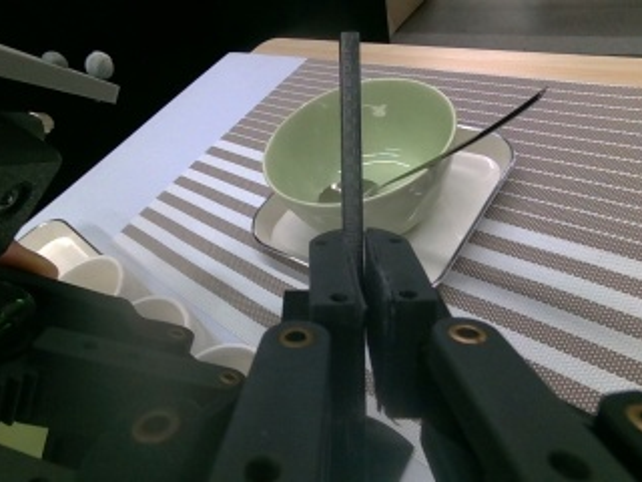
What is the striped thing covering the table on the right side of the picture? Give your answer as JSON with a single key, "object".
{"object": "placemat or table runner"}
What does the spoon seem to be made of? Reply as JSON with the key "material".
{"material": "metal"}
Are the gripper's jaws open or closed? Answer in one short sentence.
The gripper's jaws are closed, or very nearly so.
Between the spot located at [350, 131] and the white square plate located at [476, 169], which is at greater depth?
Comparing the spot located at [350, 131] with the white square plate located at [476, 169], the object at greater depth is the white square plate.
